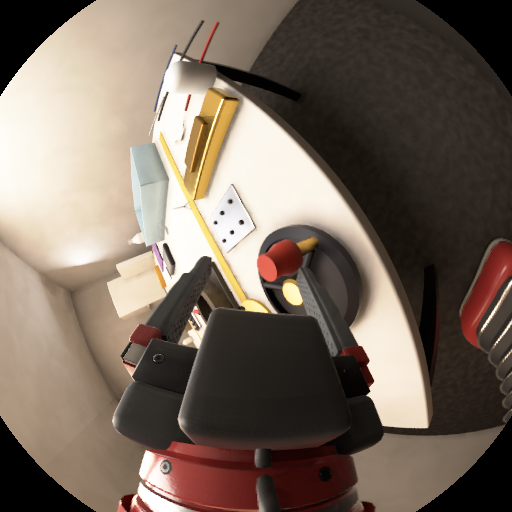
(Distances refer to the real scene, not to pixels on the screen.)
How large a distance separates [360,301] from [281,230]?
140mm

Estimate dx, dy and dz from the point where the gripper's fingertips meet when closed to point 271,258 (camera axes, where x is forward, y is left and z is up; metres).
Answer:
(-0.013, -0.014, 0.011)

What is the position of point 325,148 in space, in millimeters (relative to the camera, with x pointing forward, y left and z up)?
(811, -374, 578)

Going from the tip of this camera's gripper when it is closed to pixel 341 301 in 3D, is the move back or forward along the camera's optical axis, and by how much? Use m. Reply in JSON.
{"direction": "forward", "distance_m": 0.052}

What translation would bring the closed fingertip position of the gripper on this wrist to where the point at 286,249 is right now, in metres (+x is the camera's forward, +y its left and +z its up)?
(-0.004, -0.029, 0.019)

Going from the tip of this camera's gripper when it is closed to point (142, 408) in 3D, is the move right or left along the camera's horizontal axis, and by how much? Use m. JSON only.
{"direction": "left", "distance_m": 0.030}

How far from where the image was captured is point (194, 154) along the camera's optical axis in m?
0.304

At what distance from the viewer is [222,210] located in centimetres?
37.6

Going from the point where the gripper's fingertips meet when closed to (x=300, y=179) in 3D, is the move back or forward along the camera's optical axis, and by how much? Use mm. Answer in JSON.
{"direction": "forward", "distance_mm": 51}

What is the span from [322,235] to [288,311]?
16.8 centimetres

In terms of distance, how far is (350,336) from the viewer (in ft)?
0.270

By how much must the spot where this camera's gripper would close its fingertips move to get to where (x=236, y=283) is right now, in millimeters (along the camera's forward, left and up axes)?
(276, 47, -55)

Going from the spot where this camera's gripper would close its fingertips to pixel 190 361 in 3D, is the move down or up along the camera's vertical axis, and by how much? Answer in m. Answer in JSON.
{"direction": "down", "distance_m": 0.022}

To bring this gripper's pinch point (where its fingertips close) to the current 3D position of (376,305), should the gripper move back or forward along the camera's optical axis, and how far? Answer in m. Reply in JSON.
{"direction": "forward", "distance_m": 0.024}

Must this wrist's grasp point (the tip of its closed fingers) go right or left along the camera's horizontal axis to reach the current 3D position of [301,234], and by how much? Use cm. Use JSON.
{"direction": "right", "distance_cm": 5.7}

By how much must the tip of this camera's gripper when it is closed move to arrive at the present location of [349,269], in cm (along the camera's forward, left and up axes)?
(1.8, -10.6, -0.2)

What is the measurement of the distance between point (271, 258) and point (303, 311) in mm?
169

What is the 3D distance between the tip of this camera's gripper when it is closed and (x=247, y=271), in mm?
230

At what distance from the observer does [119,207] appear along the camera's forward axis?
1.452 meters

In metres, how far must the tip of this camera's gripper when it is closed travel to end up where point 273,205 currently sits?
0.141
